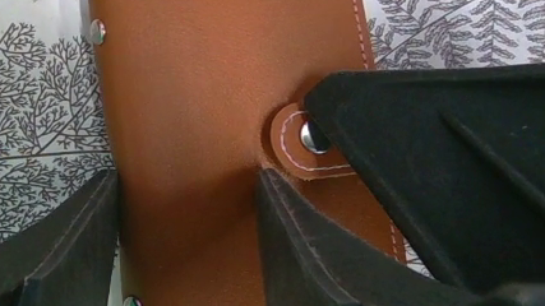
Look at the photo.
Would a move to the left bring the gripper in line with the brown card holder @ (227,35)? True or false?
False.
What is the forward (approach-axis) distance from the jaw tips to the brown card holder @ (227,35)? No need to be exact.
3 centimeters.
